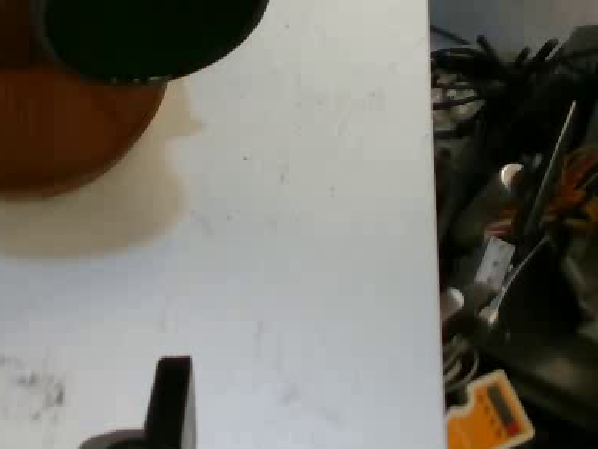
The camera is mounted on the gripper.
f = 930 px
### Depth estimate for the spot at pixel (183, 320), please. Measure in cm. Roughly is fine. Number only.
40

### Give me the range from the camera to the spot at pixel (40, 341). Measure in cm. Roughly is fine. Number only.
38

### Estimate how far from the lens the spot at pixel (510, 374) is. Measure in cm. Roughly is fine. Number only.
81

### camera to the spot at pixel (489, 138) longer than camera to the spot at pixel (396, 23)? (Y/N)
Y

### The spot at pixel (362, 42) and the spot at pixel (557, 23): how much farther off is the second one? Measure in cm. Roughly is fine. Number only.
70

